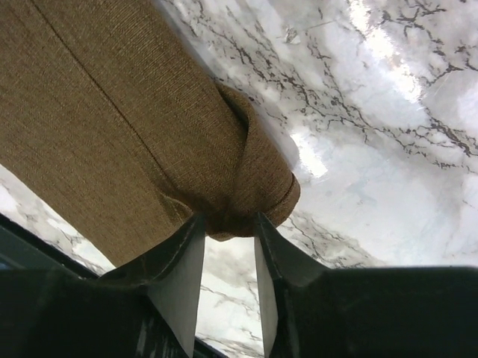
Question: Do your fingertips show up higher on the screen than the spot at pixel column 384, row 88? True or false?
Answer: false

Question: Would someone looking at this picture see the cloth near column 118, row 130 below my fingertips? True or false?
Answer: false

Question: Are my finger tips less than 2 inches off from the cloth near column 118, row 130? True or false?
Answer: false

